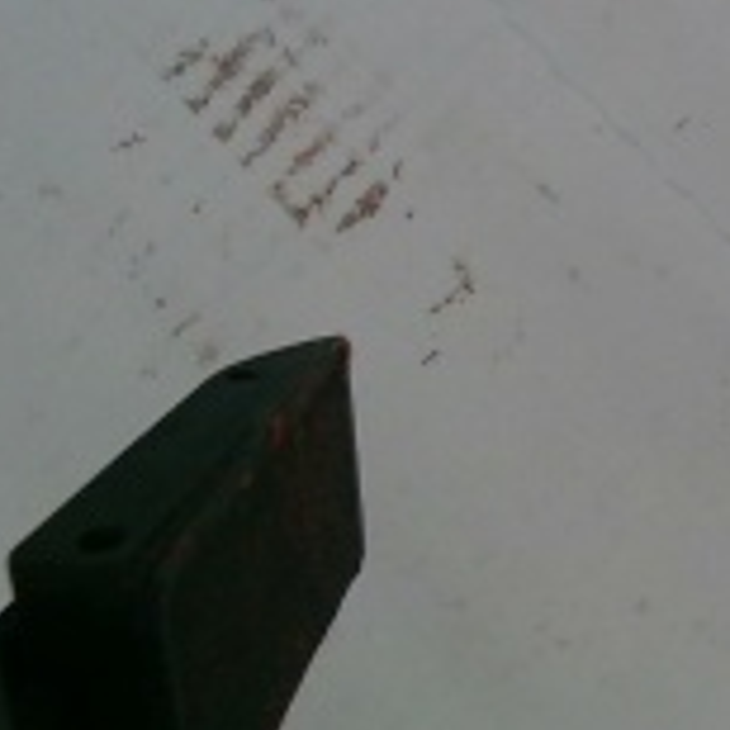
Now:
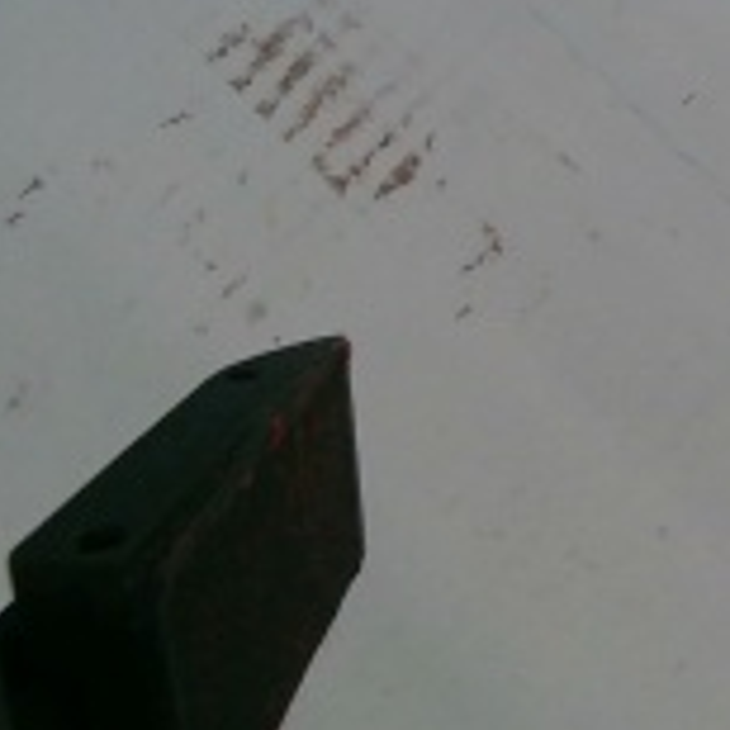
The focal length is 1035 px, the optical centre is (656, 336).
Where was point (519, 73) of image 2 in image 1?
[497, 93]
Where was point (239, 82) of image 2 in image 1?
[196, 103]
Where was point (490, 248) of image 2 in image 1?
[460, 288]
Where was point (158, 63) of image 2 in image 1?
[111, 81]
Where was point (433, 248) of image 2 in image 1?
[399, 286]
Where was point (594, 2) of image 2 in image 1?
[582, 15]
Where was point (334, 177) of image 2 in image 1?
[294, 207]
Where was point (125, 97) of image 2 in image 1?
[75, 117]
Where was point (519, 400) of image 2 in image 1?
[487, 456]
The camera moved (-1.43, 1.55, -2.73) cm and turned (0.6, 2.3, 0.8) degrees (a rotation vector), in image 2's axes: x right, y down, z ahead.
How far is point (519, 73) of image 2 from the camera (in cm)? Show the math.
Match in image 1: (497, 93)
Lens distortion: small
Without the rotation = (497, 93) rotated by (-0.6, -2.3, -0.8) degrees = (451, 105)
Parallax in x = 451 - 519 = -68 px
Pixels from centre = 451 - 656 = -205 px
Depth = (focal length · move right - pixels from centre · move ahead) / parallax = (1035 · (-1.43) - (-205) · (-2.73)) / (-68) = (-1480.05 - 559.65) / (-68) = -2039.7 / (-68) = 30.0 cm
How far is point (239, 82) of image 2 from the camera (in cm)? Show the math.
Match in image 1: (196, 103)
Lens distortion: small
Without the rotation = (196, 103) rotated by (-0.6, -2.3, -0.8) degrees = (143, 117)
Parallax in x = 143 - 239 = -96 px
Pixels from centre = 143 - 656 = -513 px
Depth = (focal length · move right - pixels from centre · move ahead) / parallax = (1035 · (-1.43) - (-513) · (-2.73)) / (-96) = (-1480.05 - 1400.49) / (-96) = -2880.54 / (-96) = 30.0 cm
